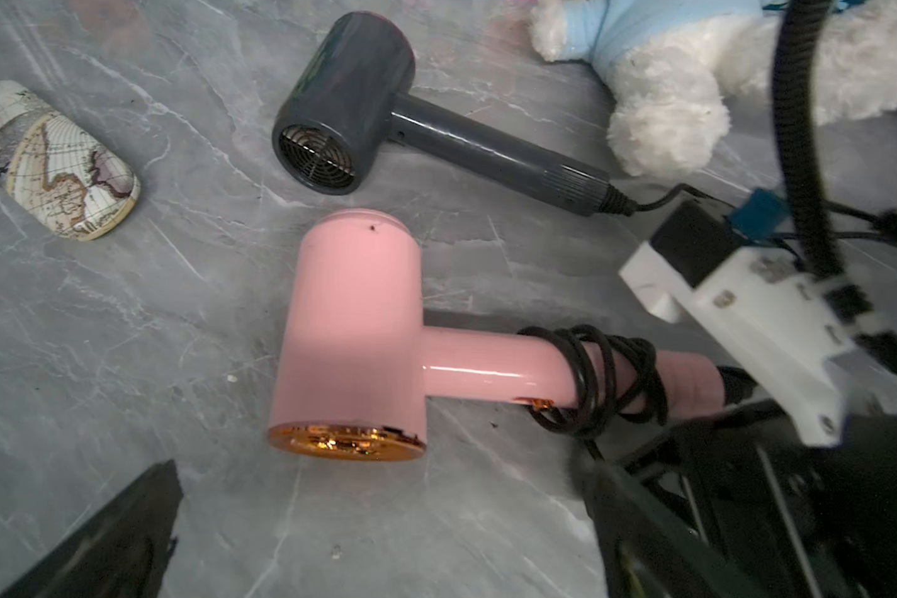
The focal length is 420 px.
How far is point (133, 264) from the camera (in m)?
0.281
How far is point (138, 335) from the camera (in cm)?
25.7
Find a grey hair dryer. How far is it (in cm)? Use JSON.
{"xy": [350, 106], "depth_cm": 28.1}
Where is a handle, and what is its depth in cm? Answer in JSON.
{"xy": [530, 169], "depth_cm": 30.7}
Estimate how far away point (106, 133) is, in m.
0.338
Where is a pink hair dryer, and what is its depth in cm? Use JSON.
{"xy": [367, 361], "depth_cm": 18.5}
